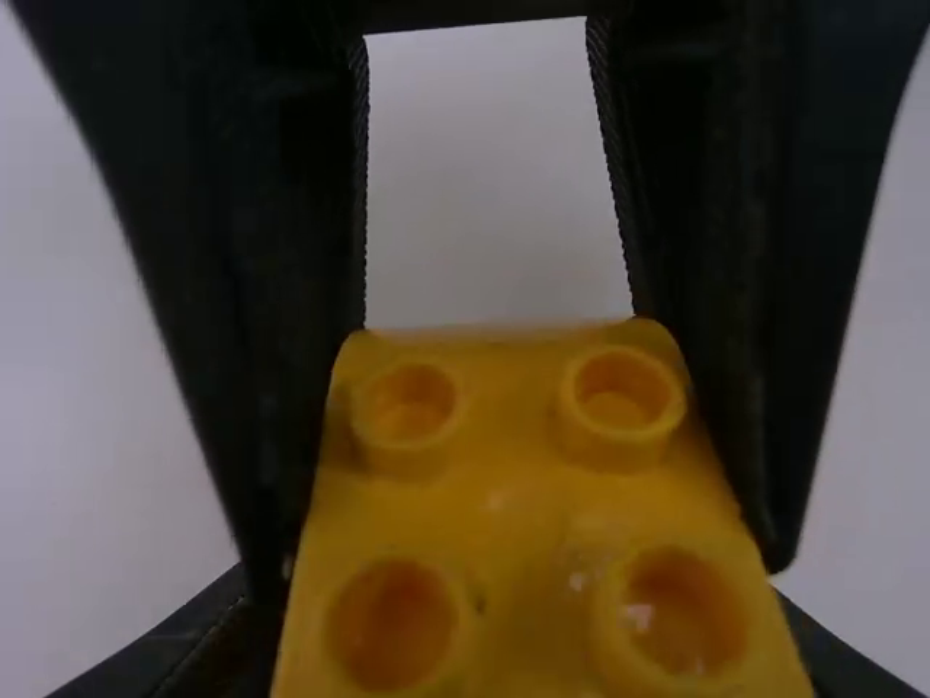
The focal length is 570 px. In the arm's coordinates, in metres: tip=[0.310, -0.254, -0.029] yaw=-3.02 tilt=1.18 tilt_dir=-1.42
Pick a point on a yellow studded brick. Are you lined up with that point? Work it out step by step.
Yellow studded brick: at (509, 503)
Going straight down, the gripper lands at: (480, 560)
Error right in the image ≈ 0.006 m
Error up in the image ≈ -0.014 m (as if seen from straight overhead; perspective puts the point's pixel above the landing spot)
Image right, in the arm's axes = (cos(yaw), sin(yaw)) = (cos(-3.02), sin(-3.02)) = (-0.993, -0.121)
Image up, in the arm's axes = (-sin(yaw), cos(yaw)) = (0.121, -0.993)
Move = error right × image right + error up × image up = 0.006 × (-0.993, -0.121) + (-0.014) × (0.121, -0.993) = (-0.008, 0.013) m
New position = tip + move = (0.310, -0.254) + (-0.008, 0.013) = (0.302, -0.241) m
Length of the move = √((-0.008)² + 0.013²) = 0.015 m
Lined up (within 0.02 m)? 0.015 < 0.02, so yes
